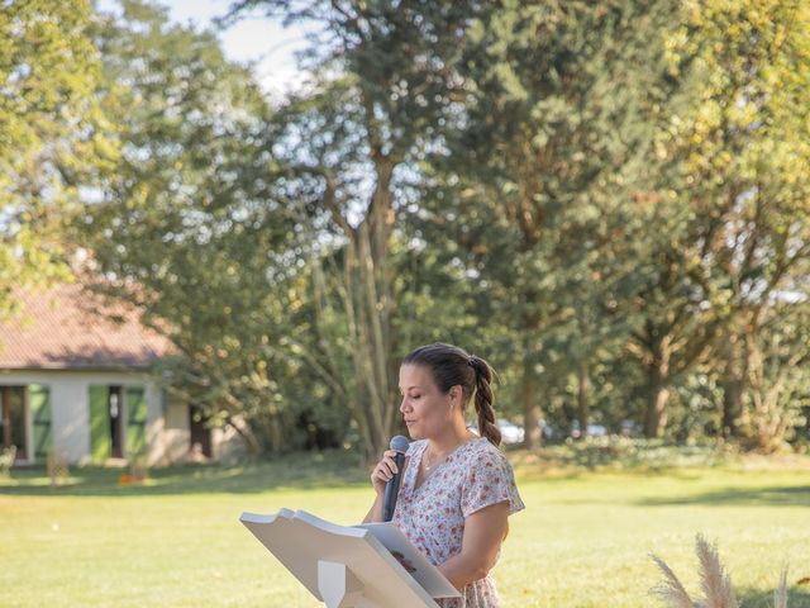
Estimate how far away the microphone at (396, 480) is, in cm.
439.8
